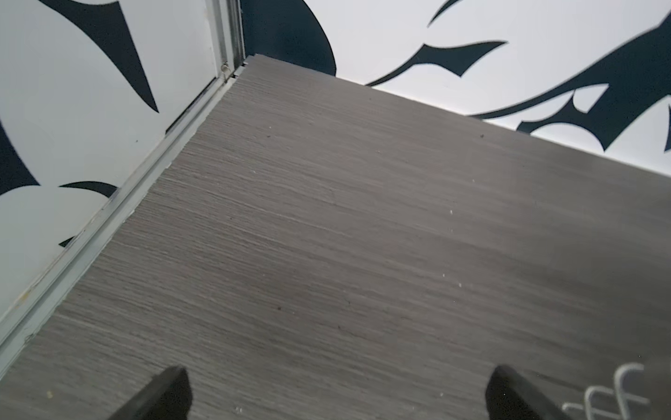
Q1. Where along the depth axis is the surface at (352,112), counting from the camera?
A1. 38.1cm.

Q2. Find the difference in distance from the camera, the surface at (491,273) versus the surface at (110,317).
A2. 5.8cm.

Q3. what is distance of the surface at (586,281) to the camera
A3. 28.6cm.

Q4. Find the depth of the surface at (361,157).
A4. 34.1cm.

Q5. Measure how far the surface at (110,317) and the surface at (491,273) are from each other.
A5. 29.9cm.

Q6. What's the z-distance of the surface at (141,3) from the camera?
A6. 30.2cm.

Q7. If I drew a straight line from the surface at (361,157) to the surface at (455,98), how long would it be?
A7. 18.6cm.

